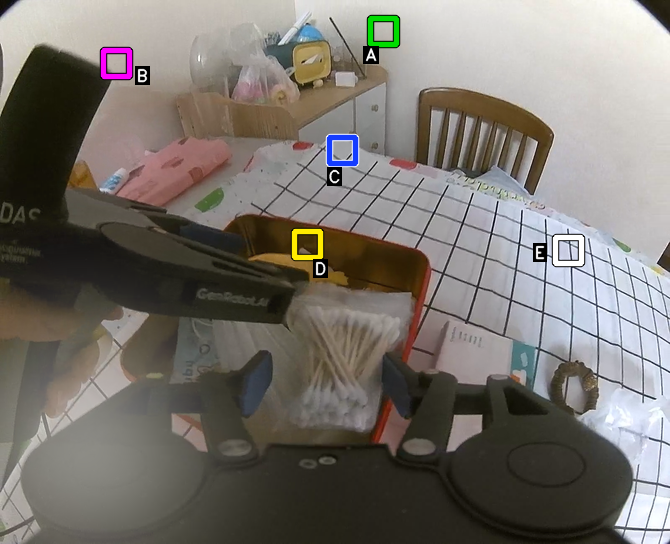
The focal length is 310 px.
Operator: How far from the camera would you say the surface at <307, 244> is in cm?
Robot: About 28.4cm from the camera.
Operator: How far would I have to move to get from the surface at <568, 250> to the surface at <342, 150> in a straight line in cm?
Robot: ~35.6cm
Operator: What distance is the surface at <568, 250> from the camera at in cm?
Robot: 31.5cm from the camera.
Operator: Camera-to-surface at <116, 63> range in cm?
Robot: Its depth is about 42.3cm.
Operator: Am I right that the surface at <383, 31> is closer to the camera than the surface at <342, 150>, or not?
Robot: no
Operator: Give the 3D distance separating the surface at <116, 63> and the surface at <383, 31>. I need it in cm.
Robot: Approximately 82.1cm.
